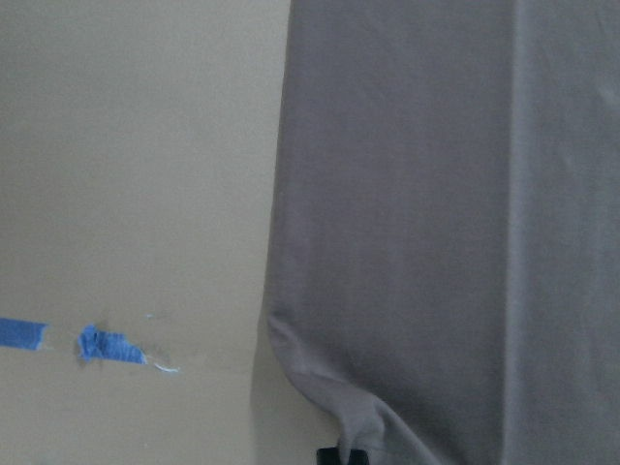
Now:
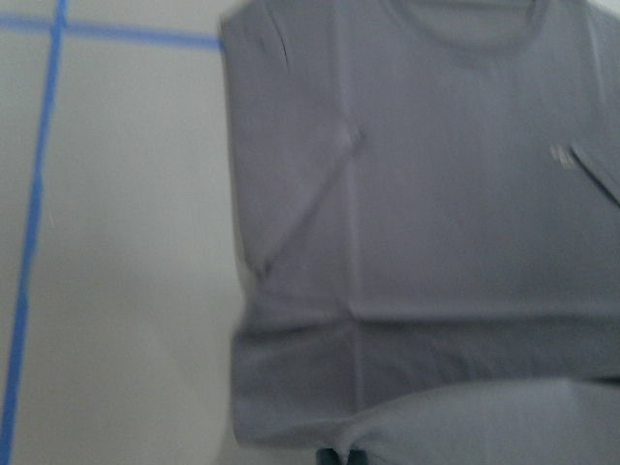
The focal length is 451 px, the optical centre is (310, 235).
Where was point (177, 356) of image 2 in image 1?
out of view
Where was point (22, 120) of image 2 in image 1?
out of view
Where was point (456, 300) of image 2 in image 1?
out of view
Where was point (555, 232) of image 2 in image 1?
out of view
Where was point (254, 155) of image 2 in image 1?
out of view
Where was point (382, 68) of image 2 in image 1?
out of view
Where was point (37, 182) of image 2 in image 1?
out of view
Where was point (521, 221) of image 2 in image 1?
out of view
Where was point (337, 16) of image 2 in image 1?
out of view
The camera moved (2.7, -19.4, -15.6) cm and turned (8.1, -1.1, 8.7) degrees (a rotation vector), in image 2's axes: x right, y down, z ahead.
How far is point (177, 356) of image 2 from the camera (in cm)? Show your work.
Same point in image 1: out of view, so can't triangulate
Depth by eye ≈ 33.6 cm
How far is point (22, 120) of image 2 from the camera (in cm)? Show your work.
Same point in image 1: out of view, so can't triangulate
Depth by eye ≈ 35.7 cm
